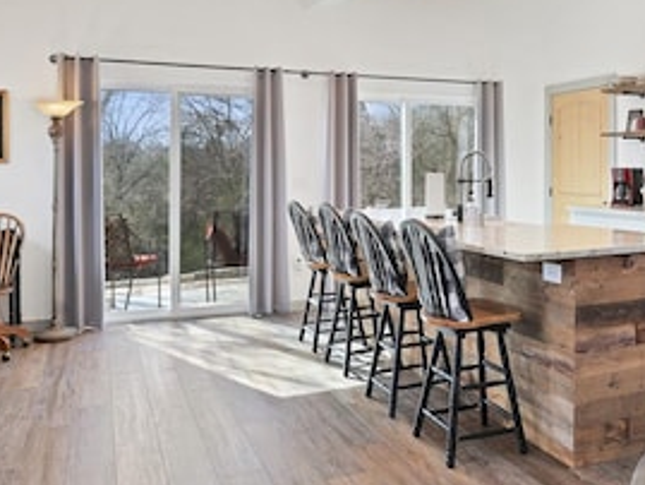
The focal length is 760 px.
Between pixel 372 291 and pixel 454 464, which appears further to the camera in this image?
pixel 372 291

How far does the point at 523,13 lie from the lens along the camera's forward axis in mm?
7416

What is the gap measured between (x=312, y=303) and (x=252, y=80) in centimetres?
203

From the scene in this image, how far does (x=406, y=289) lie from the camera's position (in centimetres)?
420

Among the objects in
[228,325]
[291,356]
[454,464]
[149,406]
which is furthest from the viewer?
[228,325]

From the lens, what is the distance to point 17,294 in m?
6.36

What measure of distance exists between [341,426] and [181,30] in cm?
397

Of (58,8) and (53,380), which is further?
(58,8)

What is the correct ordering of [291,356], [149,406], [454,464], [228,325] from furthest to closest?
[228,325]
[291,356]
[149,406]
[454,464]

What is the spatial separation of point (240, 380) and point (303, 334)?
1.15m

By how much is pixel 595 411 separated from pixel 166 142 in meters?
4.51

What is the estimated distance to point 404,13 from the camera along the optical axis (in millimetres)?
7101

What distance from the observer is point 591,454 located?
3.24 metres

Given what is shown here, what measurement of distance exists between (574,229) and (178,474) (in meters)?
2.30

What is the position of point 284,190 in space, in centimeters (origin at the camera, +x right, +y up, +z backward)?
(-31, 47, -679)

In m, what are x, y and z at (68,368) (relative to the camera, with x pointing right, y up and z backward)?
(-1.59, -0.78, -5.25)

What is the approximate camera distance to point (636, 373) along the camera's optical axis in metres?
3.29

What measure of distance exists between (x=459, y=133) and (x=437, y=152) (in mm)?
324

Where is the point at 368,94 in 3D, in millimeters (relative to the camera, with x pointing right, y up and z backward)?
(449, 1420, -7207)

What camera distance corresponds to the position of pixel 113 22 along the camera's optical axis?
6.36 m

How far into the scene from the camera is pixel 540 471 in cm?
318

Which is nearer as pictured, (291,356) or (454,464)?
(454,464)

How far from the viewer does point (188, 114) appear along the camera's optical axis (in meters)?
6.69
